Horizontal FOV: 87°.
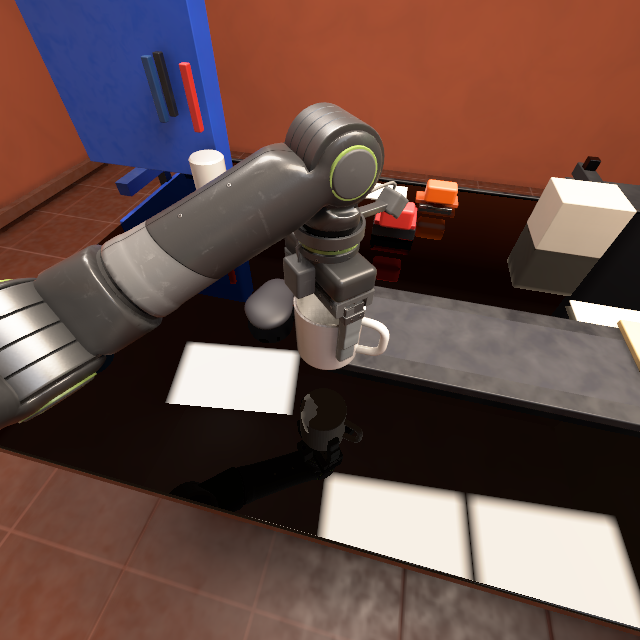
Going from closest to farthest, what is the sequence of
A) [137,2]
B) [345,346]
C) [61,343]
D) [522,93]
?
[61,343] < [345,346] < [137,2] < [522,93]

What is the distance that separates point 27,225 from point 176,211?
2.674 meters

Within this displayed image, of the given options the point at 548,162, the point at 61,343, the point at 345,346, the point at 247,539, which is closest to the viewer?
the point at 61,343

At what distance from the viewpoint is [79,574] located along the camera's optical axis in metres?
0.983

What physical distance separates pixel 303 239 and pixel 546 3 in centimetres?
273.9

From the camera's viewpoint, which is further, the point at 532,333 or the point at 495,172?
the point at 495,172

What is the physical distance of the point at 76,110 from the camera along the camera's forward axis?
0.938m

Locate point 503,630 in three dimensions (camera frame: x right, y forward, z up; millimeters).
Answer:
(500, 920, -846)

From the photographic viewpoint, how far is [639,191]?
1.437m

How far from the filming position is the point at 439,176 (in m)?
2.768

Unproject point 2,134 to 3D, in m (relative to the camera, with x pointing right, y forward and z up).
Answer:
(-1.934, 2.057, 1.130)

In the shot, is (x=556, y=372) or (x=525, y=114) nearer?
(x=556, y=372)

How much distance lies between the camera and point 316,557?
102.2 cm

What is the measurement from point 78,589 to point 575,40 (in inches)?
136.71

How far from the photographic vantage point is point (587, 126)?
7.582 feet

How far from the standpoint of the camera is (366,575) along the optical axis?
995 millimetres

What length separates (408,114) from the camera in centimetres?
250.8

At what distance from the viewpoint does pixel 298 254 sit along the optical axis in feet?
1.082

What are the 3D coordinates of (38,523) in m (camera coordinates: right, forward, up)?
(-0.890, 1.067, -0.643)

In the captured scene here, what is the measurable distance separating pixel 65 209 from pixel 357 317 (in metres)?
2.759

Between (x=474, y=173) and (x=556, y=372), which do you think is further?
(x=474, y=173)

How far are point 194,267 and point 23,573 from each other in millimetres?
1311

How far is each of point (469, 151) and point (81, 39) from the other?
2.552 metres
